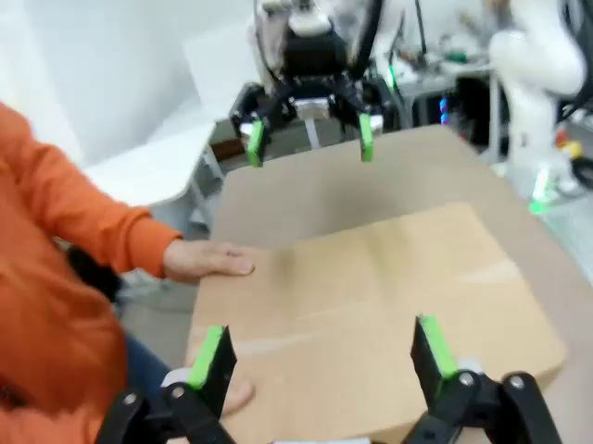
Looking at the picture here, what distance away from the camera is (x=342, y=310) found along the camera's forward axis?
1.043ft

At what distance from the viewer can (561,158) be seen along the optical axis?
24.81 inches

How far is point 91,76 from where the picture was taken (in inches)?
58.35

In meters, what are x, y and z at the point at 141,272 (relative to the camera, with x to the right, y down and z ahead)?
(-0.966, 0.283, 1.934)

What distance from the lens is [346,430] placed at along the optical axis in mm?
222

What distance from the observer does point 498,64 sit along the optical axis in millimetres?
597

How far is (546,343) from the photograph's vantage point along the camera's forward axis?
20.5cm

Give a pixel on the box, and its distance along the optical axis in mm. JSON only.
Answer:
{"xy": [371, 305], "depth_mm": 313}

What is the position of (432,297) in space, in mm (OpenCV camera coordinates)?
(129, 67, 298)

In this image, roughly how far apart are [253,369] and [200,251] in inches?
7.00

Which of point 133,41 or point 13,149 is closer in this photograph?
point 13,149

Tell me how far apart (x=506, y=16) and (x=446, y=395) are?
209.3 centimetres

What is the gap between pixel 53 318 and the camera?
1.136 ft

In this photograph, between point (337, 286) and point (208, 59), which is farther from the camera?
point (208, 59)

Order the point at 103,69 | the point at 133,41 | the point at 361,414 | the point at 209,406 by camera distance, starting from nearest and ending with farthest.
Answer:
the point at 209,406 < the point at 361,414 < the point at 103,69 < the point at 133,41

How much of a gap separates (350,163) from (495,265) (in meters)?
0.496

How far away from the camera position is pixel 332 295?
0.336m

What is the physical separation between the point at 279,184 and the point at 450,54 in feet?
4.729
